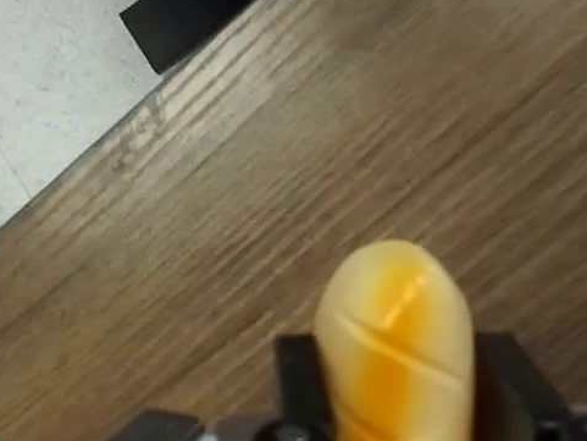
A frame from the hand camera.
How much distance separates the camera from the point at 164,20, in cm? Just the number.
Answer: 86.3
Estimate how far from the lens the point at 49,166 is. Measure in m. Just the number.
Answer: 0.883
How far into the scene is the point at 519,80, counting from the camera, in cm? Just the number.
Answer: 21.8
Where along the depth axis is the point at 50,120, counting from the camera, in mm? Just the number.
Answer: 883
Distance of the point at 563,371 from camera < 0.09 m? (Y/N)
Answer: N.
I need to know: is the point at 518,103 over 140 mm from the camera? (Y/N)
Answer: Y.
